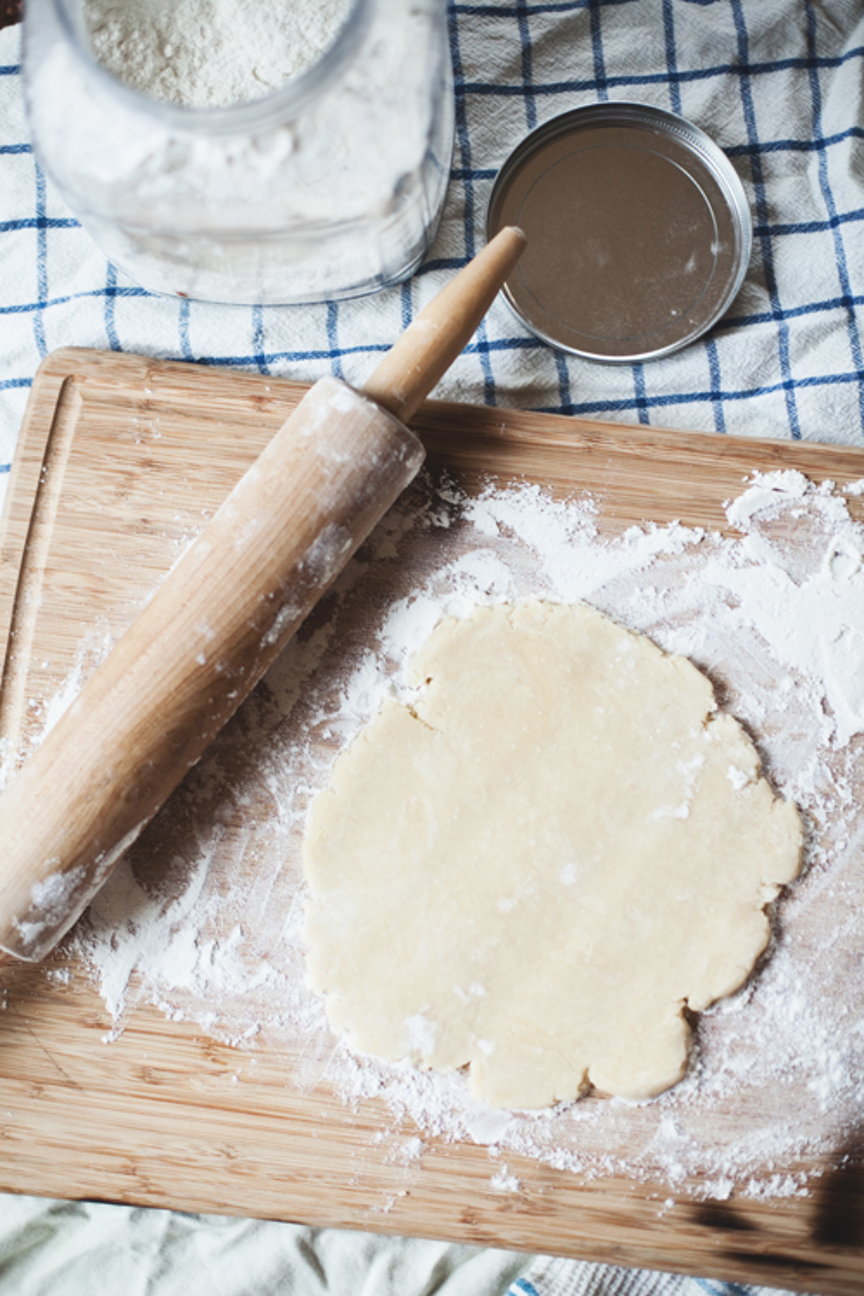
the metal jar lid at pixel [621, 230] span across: 0.119 m.
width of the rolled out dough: 0.195 m.
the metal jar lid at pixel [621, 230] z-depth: 0.609 m.
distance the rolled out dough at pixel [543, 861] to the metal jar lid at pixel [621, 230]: 0.287 m.
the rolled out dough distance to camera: 0.547 m.
